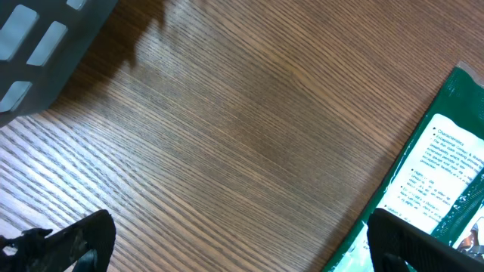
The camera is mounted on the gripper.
the green packet near <429, 192> L/R of the fingertips:
right
approach-axis distance from the gripper tips to the green packet near <429, 192>:
8 cm
